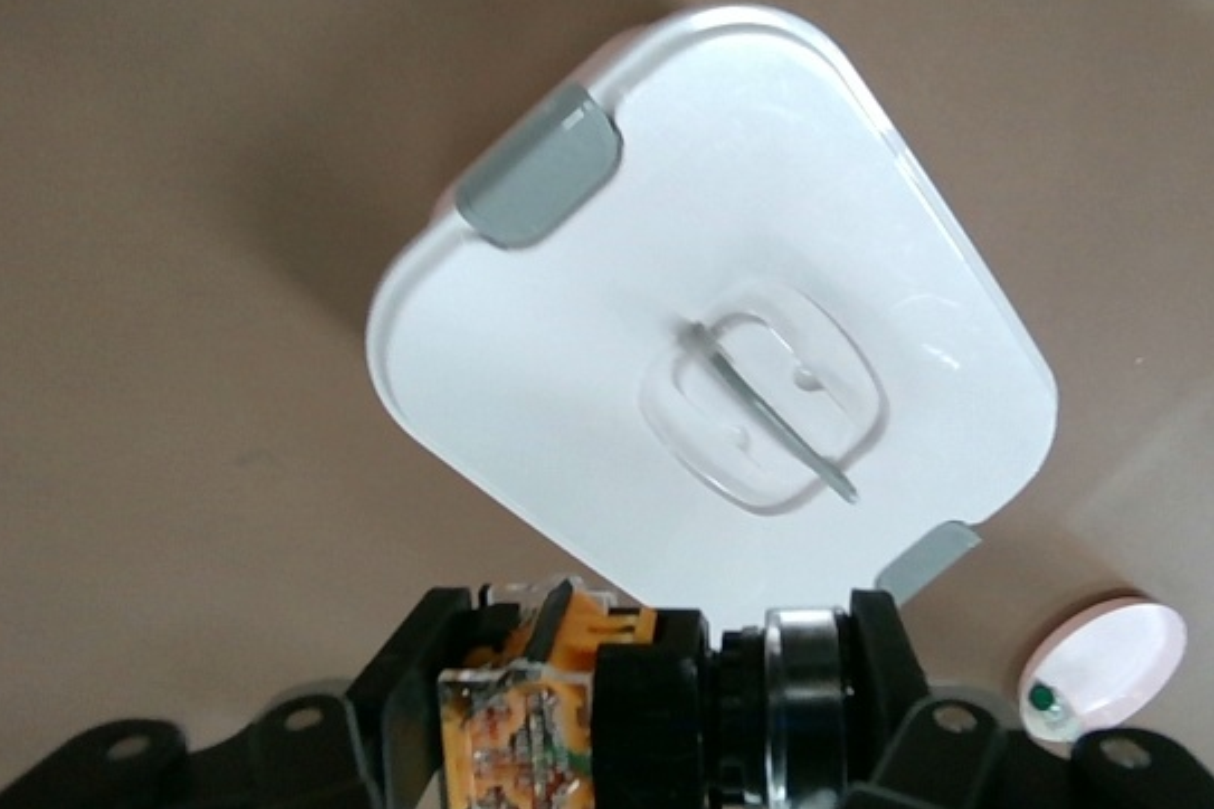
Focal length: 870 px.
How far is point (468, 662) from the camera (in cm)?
13.6
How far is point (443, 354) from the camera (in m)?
0.343
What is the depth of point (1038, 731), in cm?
84.0
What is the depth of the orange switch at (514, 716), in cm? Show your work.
Real size ≈ 2.3 cm
Edge pixels: (440, 694), (588, 738)
Size in the image = √((588 - 440)² + (738 - 694)²) = 154 px
Depth = focal length · real size / size in the image = 870 · 2.3 / 154 = 13.0 cm
